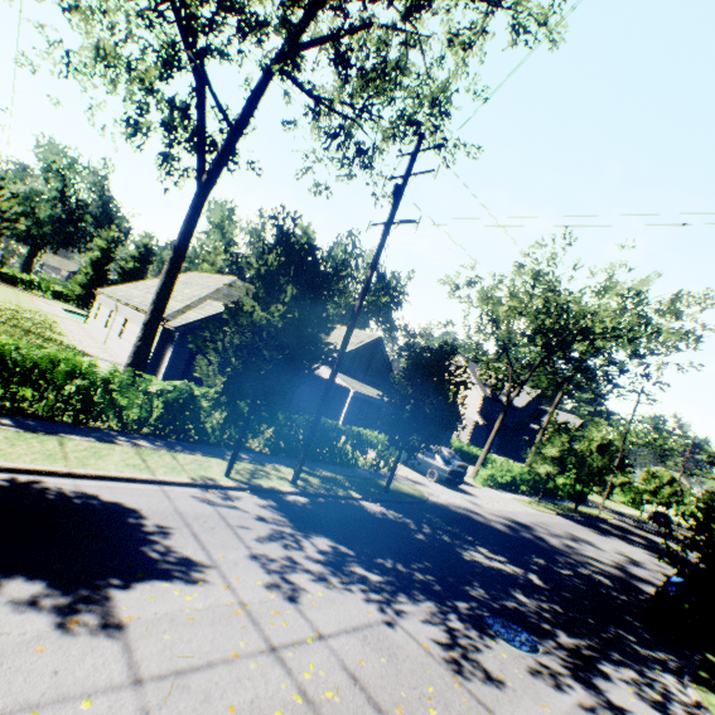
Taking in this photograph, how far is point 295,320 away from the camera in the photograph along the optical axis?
10.5 metres

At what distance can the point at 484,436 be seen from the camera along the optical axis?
56.3 meters

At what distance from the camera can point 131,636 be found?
15.7 feet

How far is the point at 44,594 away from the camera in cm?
494

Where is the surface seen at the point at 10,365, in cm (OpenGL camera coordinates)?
(-909, -22, -1043)

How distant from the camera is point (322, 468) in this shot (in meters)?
16.1

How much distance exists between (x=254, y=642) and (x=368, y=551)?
4853 mm

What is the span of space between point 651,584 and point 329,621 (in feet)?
58.8

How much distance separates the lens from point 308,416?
664 inches

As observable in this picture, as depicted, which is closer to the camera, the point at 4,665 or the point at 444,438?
the point at 4,665

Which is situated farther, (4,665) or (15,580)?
(15,580)

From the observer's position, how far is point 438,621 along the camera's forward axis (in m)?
7.80

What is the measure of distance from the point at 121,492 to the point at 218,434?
6.09 metres

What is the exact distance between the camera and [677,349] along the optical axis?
38.7 meters

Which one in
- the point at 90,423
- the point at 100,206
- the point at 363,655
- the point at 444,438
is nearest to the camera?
the point at 363,655

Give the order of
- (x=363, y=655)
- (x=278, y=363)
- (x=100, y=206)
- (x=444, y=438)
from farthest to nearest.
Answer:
(x=100, y=206) > (x=444, y=438) > (x=278, y=363) > (x=363, y=655)

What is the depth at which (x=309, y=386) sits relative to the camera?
93.8ft

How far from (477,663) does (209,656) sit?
4615 mm

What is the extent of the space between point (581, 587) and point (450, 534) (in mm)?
4546

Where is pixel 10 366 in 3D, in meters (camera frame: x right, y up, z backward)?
(-8.52, -0.24, -9.78)

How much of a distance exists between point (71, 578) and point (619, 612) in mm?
14620

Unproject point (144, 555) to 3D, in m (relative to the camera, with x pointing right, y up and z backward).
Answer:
(-3.48, -3.24, -6.46)

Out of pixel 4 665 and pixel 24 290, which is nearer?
pixel 4 665
